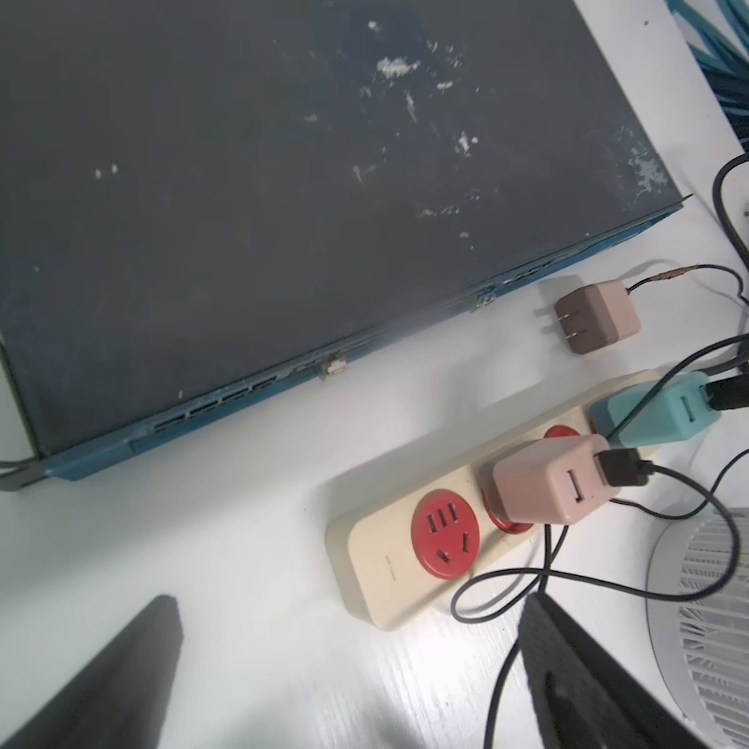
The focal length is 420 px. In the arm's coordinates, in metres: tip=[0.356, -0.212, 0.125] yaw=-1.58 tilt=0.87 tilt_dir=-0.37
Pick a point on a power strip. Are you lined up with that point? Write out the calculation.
Power strip: at (389, 583)
Where the gripper would land, going straight down: (256, 567)
Error right in the picture ≈ 0.053 m
Error up in the picture ≈ -0.006 m
Picture right, in the arm's axes = (cos(yaw), sin(yaw)) = (cos(-1.58), sin(-1.58)) = (-0.009, -1.000)
Picture up, in the arm's axes = (-sin(yaw), cos(yaw)) = (1.000, -0.009)
Move = error right * picture right + error up * picture up = 0.053 * (-0.009, -1.000) + (-0.006) * (1.000, -0.009) = (-0.006, -0.053) m
New position = tip + move = (0.356, -0.212) + (-0.006, -0.053) = (0.350, -0.265) m
Distance to move = sqrt((-0.006)^2 + (-0.053)^2) = 0.053 m
Lined up (within 0.02 m)? 0.053 >= 0.02, so no
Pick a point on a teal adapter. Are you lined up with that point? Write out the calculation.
Teal adapter: at (676, 414)
Where the gripper would land, going straight down: (256, 567)
Error right in the picture ≈ 0.189 m
Error up in the picture ≈ 0.066 m
Picture right, in the arm's axes = (cos(yaw), sin(yaw)) = (cos(-1.58), sin(-1.58)) = (-0.009, -1.000)
Picture up, in the arm's axes = (-sin(yaw), cos(yaw)) = (1.000, -0.009)
Move = error right * picture right + error up * picture up = 0.189 * (-0.009, -1.000) + 0.066 * (1.000, -0.009) = (0.064, -0.190) m
New position = tip + move = (0.356, -0.212) + (0.064, -0.190) = (0.420, -0.402) m
Distance to move = sqrt(0.064^2 + (-0.190)^2) = 0.200 m
Lined up (within 0.02 m)? 0.200 >= 0.02, so no
